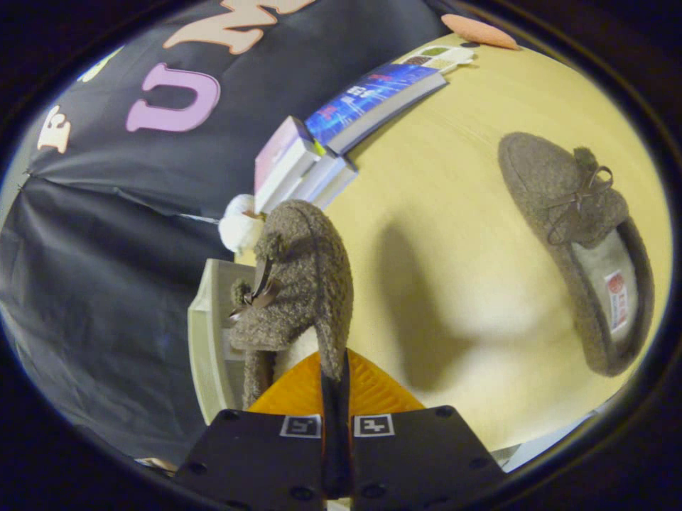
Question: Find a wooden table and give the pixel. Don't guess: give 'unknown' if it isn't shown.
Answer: (446, 284)

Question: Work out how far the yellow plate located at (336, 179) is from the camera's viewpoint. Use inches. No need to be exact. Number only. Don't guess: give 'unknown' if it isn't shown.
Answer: unknown

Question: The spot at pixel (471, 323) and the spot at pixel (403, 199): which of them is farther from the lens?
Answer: spot at pixel (403, 199)

